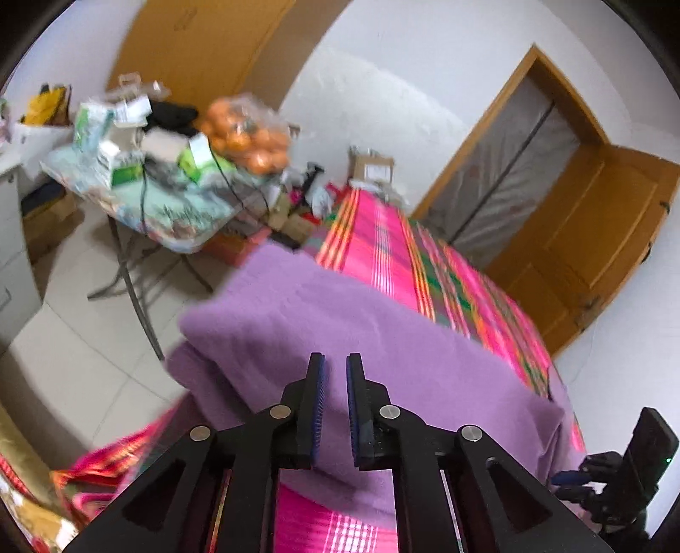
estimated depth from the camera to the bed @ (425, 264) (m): 0.466
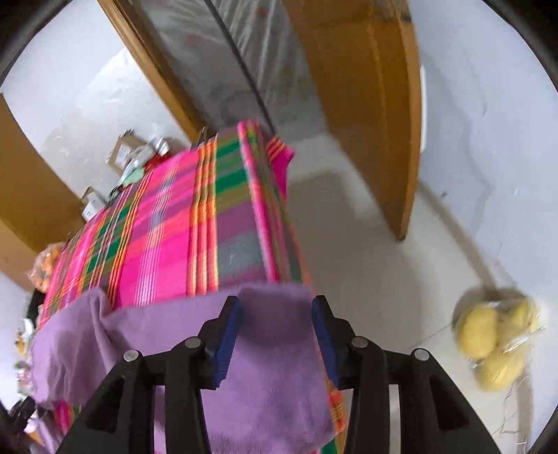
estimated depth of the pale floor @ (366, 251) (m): 0.863
